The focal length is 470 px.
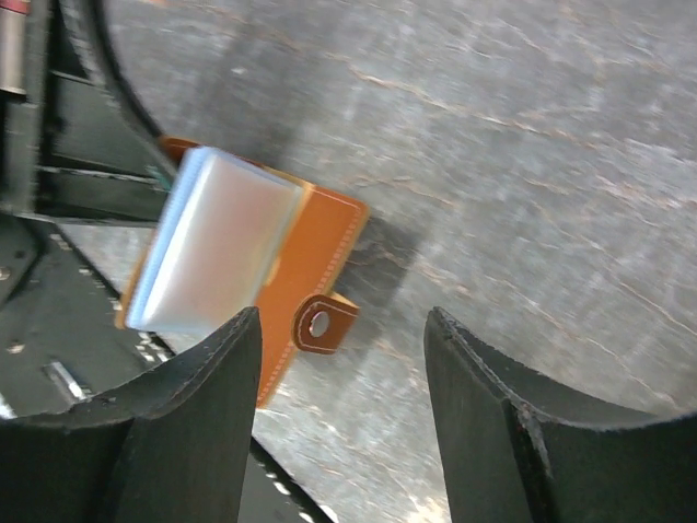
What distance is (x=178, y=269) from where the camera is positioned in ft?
0.751

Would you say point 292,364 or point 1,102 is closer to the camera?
point 1,102

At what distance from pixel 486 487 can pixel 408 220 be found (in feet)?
0.599

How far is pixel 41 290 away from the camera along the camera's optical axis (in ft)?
1.076

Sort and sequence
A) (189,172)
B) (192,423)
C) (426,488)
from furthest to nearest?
1. (426,488)
2. (189,172)
3. (192,423)

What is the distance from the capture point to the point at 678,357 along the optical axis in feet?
0.697

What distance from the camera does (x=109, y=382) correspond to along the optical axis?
0.306 m

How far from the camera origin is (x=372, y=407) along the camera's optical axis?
254mm

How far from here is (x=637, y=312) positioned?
21.9 centimetres

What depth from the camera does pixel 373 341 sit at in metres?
0.256

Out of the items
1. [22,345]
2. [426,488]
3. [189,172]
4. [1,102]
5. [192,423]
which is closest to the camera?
[192,423]

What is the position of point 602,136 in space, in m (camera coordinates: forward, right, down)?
(0.229, 0.123, -0.061)

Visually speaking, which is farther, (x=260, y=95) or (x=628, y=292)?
(x=260, y=95)

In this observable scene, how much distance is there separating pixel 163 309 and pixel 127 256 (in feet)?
0.325

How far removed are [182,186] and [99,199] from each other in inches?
1.51

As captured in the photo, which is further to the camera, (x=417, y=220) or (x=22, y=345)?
(x=22, y=345)

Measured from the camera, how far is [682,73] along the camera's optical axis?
0.220 metres

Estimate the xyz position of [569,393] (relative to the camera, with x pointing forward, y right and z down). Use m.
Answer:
(0.082, 0.039, 0.023)

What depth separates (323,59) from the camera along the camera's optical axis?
0.907 feet

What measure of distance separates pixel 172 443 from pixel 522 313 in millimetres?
197

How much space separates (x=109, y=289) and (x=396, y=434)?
8.20 inches

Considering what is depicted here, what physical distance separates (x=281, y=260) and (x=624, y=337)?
174 mm

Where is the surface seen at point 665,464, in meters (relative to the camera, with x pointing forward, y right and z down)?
(0.042, 0.028, 0.018)
